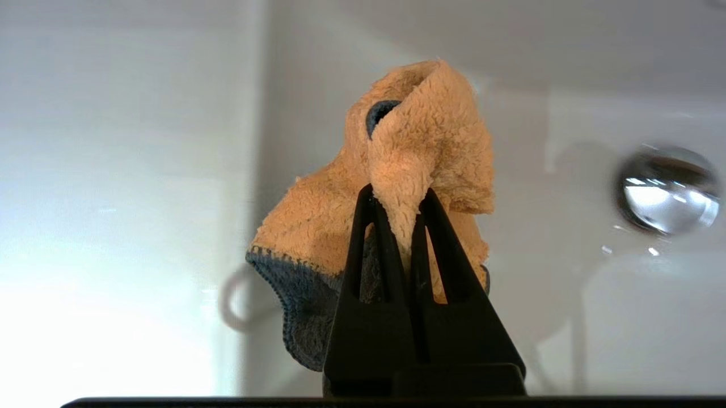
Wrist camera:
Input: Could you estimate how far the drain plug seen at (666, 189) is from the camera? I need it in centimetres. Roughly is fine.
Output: ~29 centimetres.
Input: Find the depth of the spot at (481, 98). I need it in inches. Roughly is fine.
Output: ~12 inches.
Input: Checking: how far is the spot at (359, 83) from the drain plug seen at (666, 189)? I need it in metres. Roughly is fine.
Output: ~0.26 metres.
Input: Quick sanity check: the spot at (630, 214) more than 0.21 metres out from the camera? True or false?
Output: True.
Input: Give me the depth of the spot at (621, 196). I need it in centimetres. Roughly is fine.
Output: ~29 centimetres.
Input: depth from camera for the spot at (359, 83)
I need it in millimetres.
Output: ~313 millimetres.
